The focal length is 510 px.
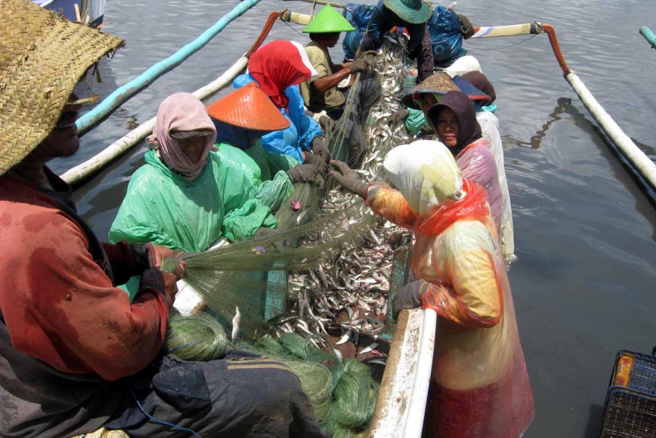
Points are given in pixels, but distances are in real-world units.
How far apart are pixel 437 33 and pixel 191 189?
266 inches

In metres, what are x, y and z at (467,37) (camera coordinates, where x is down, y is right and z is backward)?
(-3.23, 2.49, -9.06)

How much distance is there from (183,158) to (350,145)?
2.75 m

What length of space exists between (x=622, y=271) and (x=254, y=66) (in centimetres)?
483

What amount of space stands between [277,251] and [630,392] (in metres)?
2.37

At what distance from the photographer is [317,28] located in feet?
20.7

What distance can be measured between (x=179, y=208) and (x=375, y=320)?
5.70ft

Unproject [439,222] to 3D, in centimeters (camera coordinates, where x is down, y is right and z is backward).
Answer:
(2, 54, -246)

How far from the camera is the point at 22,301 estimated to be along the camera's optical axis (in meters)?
1.41

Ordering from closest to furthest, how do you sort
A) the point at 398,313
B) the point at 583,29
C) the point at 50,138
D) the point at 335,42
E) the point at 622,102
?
1. the point at 50,138
2. the point at 398,313
3. the point at 335,42
4. the point at 622,102
5. the point at 583,29

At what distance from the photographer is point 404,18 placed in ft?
21.4

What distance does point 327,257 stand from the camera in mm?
3676

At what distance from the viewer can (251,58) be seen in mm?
4865

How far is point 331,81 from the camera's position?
6109mm

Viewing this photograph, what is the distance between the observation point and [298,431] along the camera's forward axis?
2.23m

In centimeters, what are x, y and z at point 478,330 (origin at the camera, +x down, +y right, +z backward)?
(56, 75, -255)

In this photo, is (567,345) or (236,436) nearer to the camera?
(236,436)

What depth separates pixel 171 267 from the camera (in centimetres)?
238

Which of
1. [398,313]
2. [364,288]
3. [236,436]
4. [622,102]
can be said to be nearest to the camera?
[236,436]

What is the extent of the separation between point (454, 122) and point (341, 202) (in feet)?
4.25

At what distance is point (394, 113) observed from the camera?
6369mm

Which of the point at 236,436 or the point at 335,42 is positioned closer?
the point at 236,436

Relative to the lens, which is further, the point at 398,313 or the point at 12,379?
the point at 398,313
